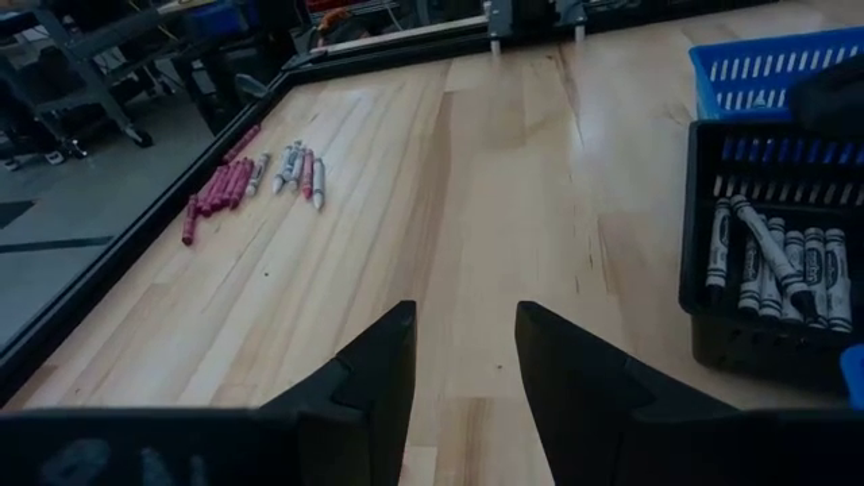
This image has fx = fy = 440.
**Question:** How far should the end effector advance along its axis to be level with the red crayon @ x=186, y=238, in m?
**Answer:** Roughly 0.264 m.

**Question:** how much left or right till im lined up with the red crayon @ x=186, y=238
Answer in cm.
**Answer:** I'd say 22.9 cm to the left.

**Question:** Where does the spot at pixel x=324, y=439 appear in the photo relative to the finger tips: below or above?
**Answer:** In the photo, the spot at pixel x=324, y=439 is below the finger tips.

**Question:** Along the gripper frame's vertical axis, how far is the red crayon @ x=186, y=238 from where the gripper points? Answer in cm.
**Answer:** Move the gripper 6.8 cm down.

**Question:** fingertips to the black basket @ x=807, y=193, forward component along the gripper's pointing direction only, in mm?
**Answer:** About 155 mm, forward only.

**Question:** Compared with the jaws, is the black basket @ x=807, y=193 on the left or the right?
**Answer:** My answer: right.

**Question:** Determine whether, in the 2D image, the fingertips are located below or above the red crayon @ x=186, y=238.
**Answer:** In the 2D image, the fingertips are below the red crayon @ x=186, y=238.

